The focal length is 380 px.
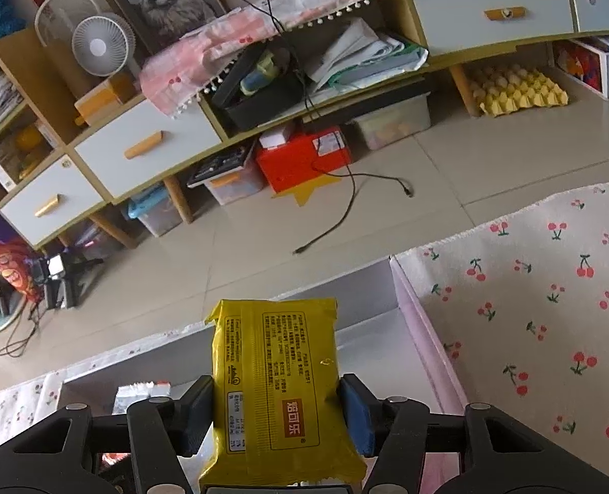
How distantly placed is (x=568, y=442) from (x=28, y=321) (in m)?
1.545

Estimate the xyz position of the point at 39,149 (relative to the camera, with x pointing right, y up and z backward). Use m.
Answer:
(-0.824, 0.338, -0.961)

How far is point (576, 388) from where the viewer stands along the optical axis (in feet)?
0.490

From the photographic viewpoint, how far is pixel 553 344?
6.78 inches

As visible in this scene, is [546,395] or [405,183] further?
[405,183]

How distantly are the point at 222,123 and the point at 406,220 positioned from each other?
49.2 cm

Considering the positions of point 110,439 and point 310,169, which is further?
point 310,169

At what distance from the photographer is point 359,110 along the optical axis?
0.883 meters

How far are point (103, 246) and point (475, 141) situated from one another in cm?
114.5

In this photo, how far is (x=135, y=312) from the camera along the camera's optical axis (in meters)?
0.909

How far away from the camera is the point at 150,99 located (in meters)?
0.798

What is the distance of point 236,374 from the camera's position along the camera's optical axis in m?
0.120

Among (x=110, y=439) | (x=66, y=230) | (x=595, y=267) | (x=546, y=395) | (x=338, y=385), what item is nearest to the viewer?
(x=110, y=439)

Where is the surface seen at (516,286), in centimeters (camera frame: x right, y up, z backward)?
(13.2, -2.1, -20.8)

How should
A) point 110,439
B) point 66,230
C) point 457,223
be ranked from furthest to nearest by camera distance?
1. point 66,230
2. point 457,223
3. point 110,439

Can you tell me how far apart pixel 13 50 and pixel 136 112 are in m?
0.436

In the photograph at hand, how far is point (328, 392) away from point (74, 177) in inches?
41.30

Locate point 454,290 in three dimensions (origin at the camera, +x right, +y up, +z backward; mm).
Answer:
(95, -25, -224)

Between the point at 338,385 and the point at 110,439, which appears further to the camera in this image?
the point at 338,385

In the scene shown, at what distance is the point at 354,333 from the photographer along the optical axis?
228 millimetres

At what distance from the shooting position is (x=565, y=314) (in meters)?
0.181

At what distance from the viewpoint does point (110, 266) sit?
1.124m

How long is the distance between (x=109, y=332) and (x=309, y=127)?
2.423 ft
